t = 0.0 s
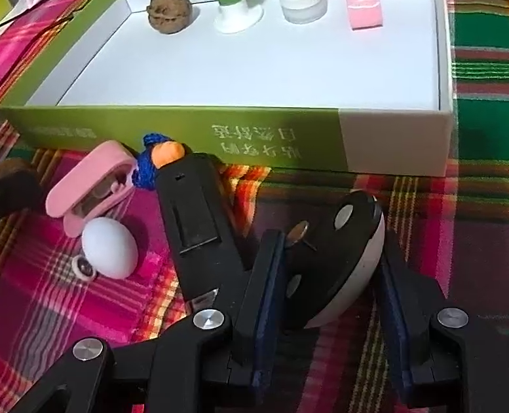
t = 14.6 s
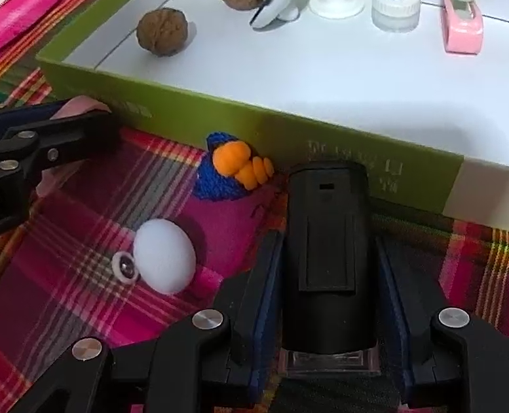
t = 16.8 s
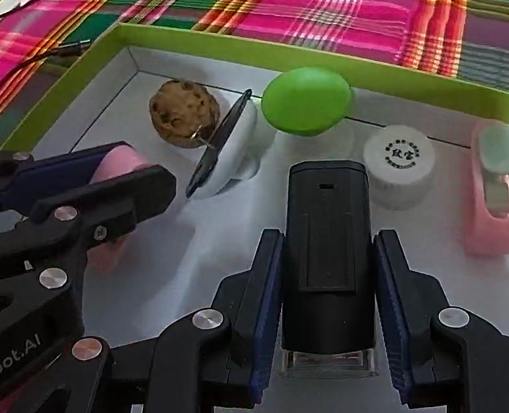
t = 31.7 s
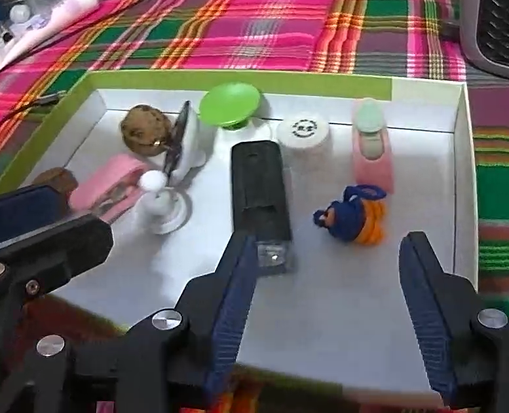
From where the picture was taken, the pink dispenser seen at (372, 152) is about one hundred seventy-nine millimetres away.
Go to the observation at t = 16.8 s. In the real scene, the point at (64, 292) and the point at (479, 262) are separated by one hundred twenty-eight millimetres, point to point.
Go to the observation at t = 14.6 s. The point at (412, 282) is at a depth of ninety millimetres.
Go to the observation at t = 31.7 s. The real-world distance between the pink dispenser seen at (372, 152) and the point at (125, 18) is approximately three hundred thirty-four millimetres.
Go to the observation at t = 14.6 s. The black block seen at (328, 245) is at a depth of one hundred nine millimetres.
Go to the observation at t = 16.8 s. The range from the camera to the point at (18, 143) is one hundred sixty-five millimetres.
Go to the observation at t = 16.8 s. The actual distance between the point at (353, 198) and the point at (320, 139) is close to forty millimetres.
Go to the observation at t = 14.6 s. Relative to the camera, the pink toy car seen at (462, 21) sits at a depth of one hundred sixty millimetres.
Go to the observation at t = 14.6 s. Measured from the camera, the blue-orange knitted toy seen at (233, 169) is one hundred forty-two millimetres away.
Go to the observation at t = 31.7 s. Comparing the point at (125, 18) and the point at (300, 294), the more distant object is the point at (125, 18).
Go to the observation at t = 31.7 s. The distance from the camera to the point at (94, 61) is three hundred thirty-eight millimetres.
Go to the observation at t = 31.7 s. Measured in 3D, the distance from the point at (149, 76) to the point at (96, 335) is one hundred fifty-four millimetres.
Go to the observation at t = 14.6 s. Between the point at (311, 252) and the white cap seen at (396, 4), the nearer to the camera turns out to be the point at (311, 252).
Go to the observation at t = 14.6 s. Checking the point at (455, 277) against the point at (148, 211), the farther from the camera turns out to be the point at (148, 211).
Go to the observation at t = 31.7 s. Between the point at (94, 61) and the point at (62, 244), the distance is two hundred seventy-one millimetres.
